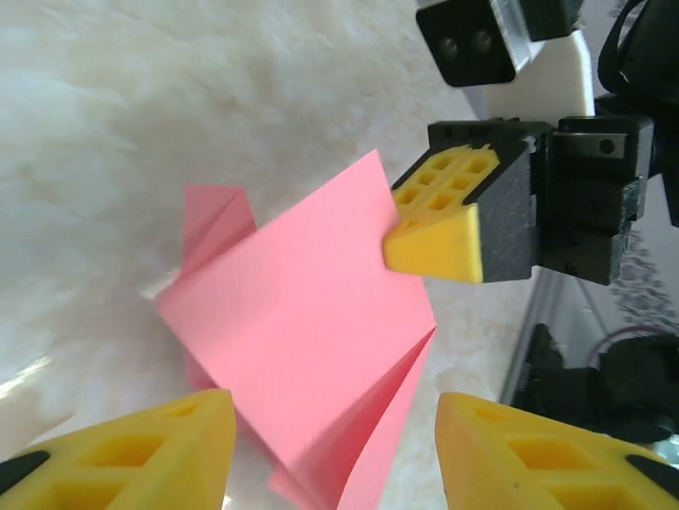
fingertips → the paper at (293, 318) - 5.5 cm.
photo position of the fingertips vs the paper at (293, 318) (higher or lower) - Lower.
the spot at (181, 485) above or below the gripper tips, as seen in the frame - Below.
